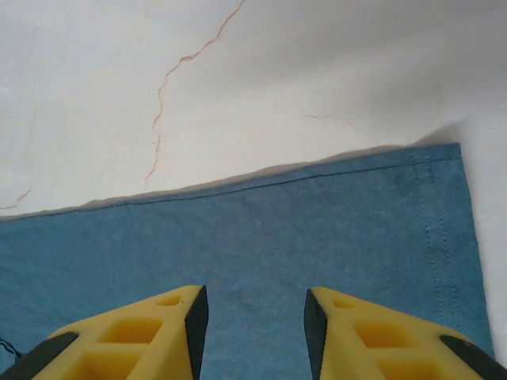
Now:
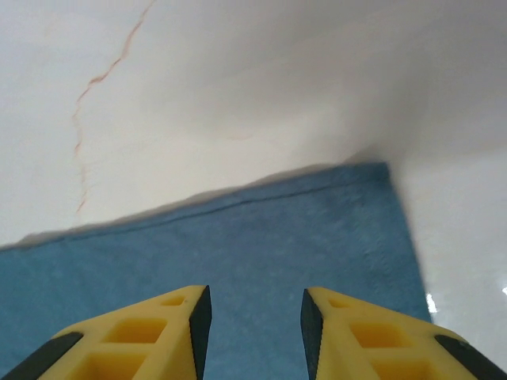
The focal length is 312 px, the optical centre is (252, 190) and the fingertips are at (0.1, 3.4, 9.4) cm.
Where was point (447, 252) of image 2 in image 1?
out of view
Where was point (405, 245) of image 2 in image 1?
[468, 223]
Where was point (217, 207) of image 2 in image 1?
[287, 180]
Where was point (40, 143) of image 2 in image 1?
[121, 113]
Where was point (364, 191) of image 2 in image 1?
[433, 169]
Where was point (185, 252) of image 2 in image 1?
[248, 221]
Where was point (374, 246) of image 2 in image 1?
[436, 222]
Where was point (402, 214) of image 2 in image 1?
[469, 192]
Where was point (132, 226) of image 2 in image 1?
[199, 194]
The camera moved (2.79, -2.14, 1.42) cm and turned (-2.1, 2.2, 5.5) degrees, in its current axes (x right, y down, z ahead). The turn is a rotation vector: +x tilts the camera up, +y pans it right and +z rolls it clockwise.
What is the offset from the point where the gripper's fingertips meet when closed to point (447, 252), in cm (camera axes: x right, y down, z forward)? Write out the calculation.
Match in image 1: out of view, so can't triangulate
Depth by eye ≈ 11.9 cm
Right of the camera = (x − centre x) × depth / focal length = (447 − 252) × 11.9 / 312 = 7.4 cm
Down from the camera = (y − centre y) × depth / focal length = (252 − 190) × 11.9 / 312 = 2.4 cm
From the fingertips = (right, down, depth) − fingertips = (7.4, 2.4, 11.9) − (0.1, 3.4, 9.4) = (7.3, -1.0, 2.5) cm
Between the fingers? no
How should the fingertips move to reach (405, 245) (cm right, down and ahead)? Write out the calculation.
Match in image 1: (468, 223)
Lens distortion: small
Without the rotation = (468, 223) rotated by (2.1, -2.2, -5.5) degrees = (452, 191)
Disparity in y = 191 − 245 = -54 px
Pixels from centre = 191 − 190 = 1 px
Depth = (focal length × move down − pixels from centre × move ahead) / disparity = (312 × (-2.14) − 1 × 1.42) / (-54) = (-667.68 − 1.42) / (-54) = -669.1 / (-54) = 12.4 cm
Right of the camera = (x − centre x) × depth / focal length = (405 − 252) × 12.4 / 312 = 6.1 cm
Down from the camera = (y − centre y) × depth / focal length = (245 − 190) × 12.4 / 312 = 2.2 cm
From the fingertips = (right, down, depth) − fingertips = (6.1, 2.2, 12.4) − (0.1, 3.4, 9.4) = (6.0, -1.2, 3.0) cm
Between the fingers? no
